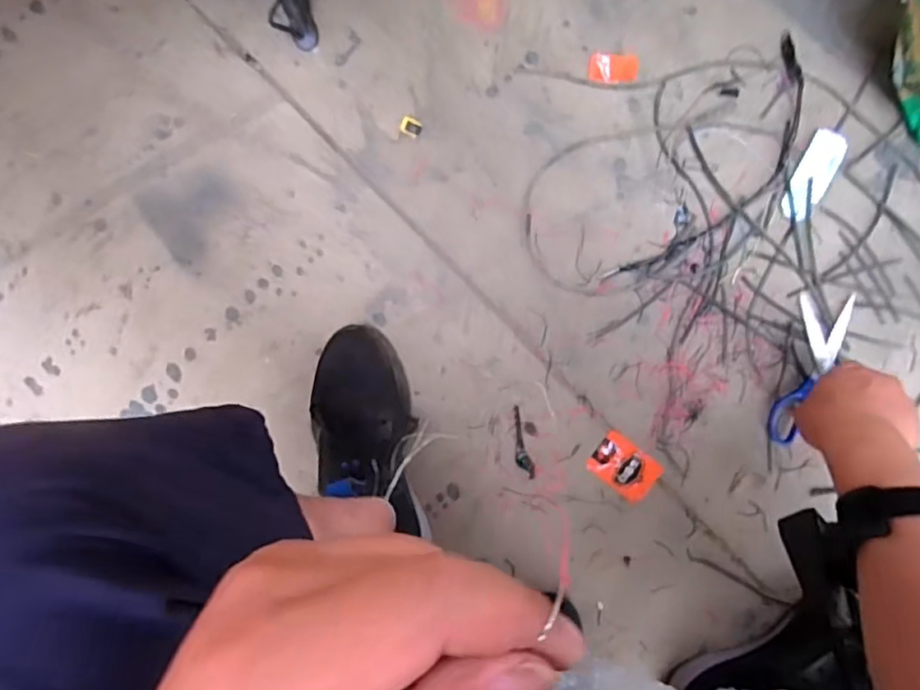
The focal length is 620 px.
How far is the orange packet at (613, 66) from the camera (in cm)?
65.0
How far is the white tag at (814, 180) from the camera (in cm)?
63.2
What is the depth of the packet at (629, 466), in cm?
66.7
